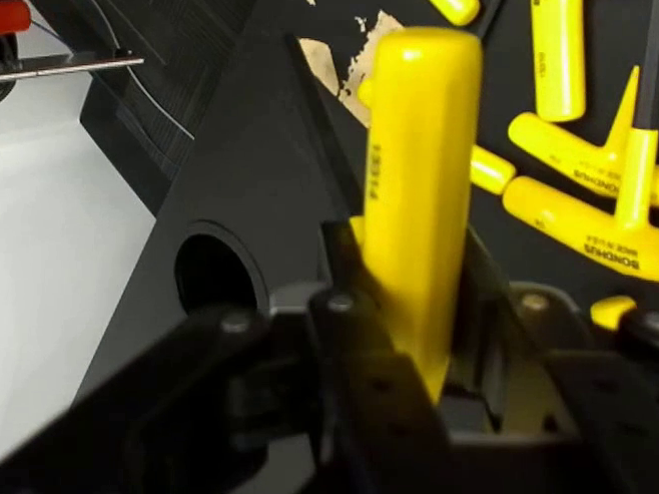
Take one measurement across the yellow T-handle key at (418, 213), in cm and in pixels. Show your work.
Physical size: about 2.0 cm
Edges: (363, 209), (467, 218)
Size in pixels = sqrt((467 - 363)^2 + (218 - 209)^2) = 104 px
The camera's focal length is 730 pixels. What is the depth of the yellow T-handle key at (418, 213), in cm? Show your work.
Distance from the camera = focal length * physical size / size in pixels = 730 * 2.0 / 104 = 14.0 cm
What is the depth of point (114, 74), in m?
1.776
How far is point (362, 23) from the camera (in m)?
0.331
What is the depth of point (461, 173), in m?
0.137
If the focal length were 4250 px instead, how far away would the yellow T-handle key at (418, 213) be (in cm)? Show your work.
Distance from the camera = focal length * physical size / size in pixels = 4250 * 2.0 / 104 = 81.7 cm
